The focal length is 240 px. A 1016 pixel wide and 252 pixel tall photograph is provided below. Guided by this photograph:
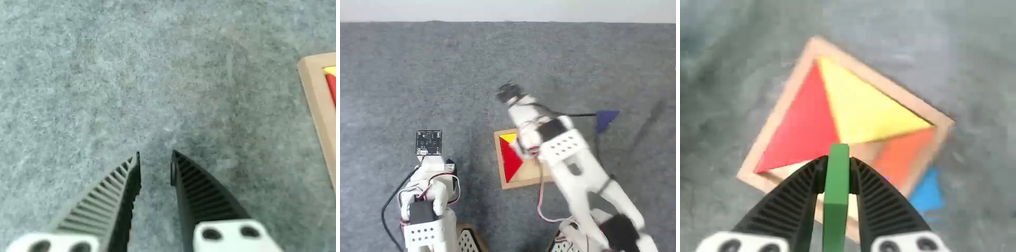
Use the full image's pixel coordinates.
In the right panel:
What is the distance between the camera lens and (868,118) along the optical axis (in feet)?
0.607

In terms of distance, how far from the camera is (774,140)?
0.182 m

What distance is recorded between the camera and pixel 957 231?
0.207m

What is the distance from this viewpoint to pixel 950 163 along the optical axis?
198 mm

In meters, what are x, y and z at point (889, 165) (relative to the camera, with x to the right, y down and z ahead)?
(0.035, 0.033, 0.190)

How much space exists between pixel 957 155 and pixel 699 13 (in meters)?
0.228

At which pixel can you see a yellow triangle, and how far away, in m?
(864,113), 0.185 m

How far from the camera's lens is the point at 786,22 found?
7.04 inches

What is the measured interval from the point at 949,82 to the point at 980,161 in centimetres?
7.2

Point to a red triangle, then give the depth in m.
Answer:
[803,132], 0.183 m

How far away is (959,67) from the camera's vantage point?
188 mm

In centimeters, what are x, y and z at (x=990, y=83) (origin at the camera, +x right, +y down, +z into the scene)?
(11.5, -3.1, 19.0)

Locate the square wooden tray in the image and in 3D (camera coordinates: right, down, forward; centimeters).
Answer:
(780,108), at (-4.8, -1.2, 17.8)

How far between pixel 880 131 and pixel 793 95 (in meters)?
0.072

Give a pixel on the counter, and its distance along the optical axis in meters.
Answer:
(732, 63), 0.182 meters

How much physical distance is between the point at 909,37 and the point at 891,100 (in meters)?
0.051

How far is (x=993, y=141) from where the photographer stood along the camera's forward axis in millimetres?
196

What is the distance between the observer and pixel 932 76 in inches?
7.39
